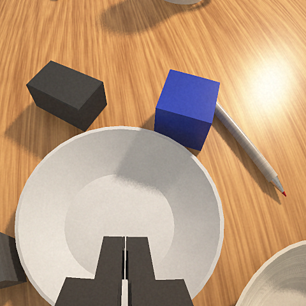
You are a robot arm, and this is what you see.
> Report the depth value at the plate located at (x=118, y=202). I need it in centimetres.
20.7 centimetres
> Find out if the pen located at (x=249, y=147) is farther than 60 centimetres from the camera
No
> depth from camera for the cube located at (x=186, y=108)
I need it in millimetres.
202 millimetres
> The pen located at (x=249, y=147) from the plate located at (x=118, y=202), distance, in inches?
4.9 inches
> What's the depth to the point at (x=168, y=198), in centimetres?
21.0 centimetres
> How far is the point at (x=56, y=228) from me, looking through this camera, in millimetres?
192 millimetres
